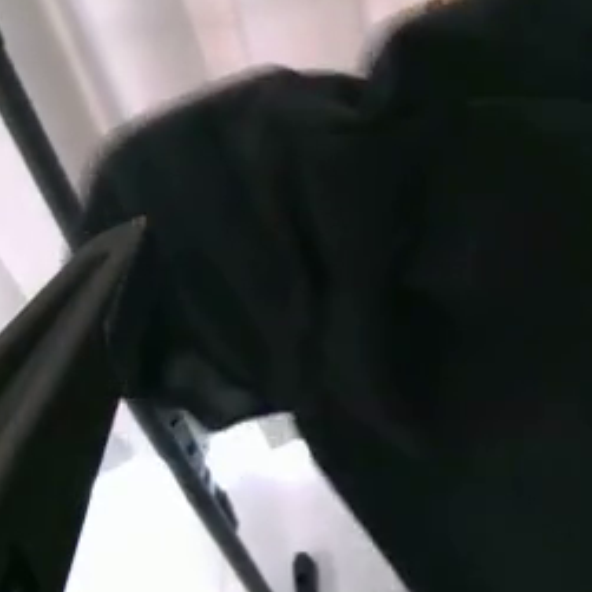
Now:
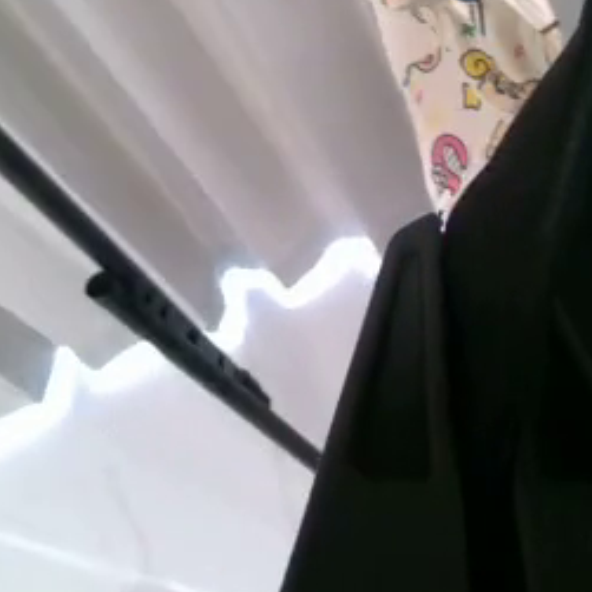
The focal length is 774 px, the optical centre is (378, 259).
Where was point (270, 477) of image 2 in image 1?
out of view
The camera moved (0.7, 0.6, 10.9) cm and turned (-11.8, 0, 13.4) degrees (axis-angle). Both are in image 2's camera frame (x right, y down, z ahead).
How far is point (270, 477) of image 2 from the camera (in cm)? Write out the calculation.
In image 1: out of view, so can't triangulate
Estimated depth ≈ 126.7 cm
